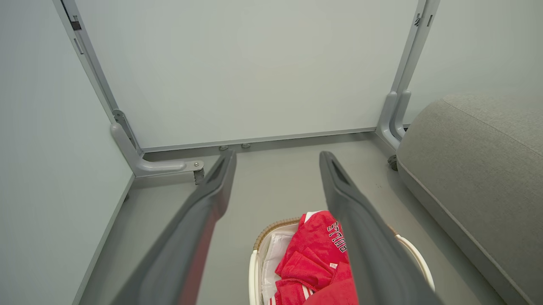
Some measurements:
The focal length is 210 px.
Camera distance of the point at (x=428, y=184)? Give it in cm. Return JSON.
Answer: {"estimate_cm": 53.6}
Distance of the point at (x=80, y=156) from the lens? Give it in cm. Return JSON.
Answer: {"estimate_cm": 42.3}
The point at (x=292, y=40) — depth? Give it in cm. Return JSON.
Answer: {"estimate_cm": 61.7}
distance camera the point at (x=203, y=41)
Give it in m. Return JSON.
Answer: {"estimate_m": 0.575}
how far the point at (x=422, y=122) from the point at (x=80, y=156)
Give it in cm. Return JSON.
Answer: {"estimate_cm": 83.5}
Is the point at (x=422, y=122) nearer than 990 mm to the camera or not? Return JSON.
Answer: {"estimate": true}
